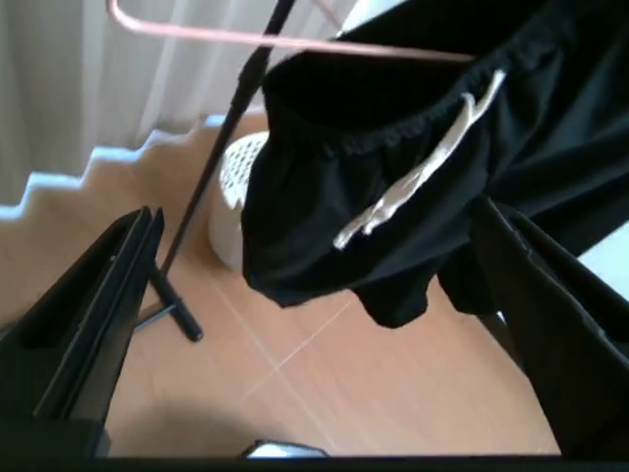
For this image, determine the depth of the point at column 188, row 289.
1.22 m.
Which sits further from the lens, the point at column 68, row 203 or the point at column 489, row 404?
The point at column 489, row 404.
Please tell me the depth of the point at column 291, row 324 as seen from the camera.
1.32 m.
